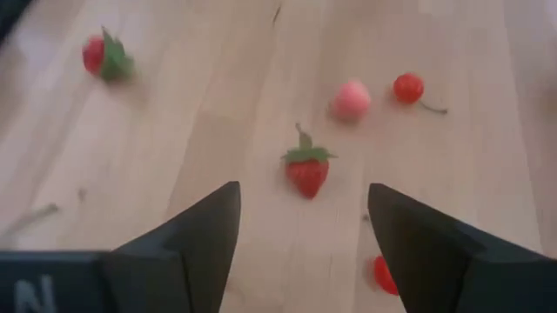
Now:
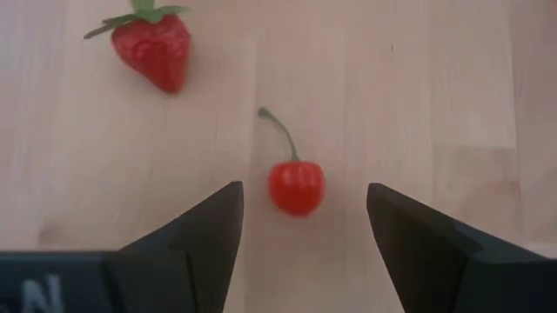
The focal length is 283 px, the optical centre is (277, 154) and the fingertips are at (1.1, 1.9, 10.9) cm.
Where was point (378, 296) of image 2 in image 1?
out of view
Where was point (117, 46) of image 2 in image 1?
[289, 171]
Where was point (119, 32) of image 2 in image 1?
[294, 164]
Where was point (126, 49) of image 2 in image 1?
[295, 174]
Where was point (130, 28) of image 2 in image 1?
[300, 164]
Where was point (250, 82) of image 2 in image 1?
[357, 196]
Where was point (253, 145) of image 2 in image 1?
[359, 241]
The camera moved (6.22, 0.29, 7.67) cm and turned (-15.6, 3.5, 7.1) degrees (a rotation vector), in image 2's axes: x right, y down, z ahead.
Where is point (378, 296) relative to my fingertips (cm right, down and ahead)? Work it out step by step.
Match in image 1: out of view, so can't triangulate
Depth by eye ≈ 13.7 cm
Right of the camera = (x - centre x) * depth / focal length = (378 - 277) * 13.7 / 283 = 4.9 cm
Down from the camera = (y - centre y) * depth / focal length = (296 - 154) * 13.7 / 283 = 6.9 cm
Offset = (right, down, depth) - fingertips = (4.9, 6.9, 13.7) - (1.1, 1.9, 10.9) = (3.8, 5.0, 2.8) cm
Between the fingers? no
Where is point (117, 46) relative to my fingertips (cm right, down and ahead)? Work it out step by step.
Match in image 1: (289, 171)
Lens distortion: small
Without the rotation = (289, 171) rotated by (15.6, -3.5, -7.1) degrees = (269, 93)
Disparity in x = 269 - 117 = 152 px
Pixels from centre = 269 - 277 = -8 px
Depth = (focal length * move right - pixels from centre * move ahead) / disparity = (283 * 6.22 - (-8) * 7.67) / 152 = (1760.26 - (-61.36)) / 152 = 1821.62 / 152 = 12.0 cm
Right of the camera = (x - centre x) * depth / focal length = (117 - 277) * 12.0 / 283 = -6.8 cm
Down from the camera = (y - centre y) * depth / focal length = (46 - 154) * 12.0 / 283 = -4.6 cm
Offset = (right, down, depth) - fingertips = (-6.8, -4.6, 12.0) - (1.1, 1.9, 10.9) = (-7.9, -6.5, 1.1) cm
Between the fingers? no
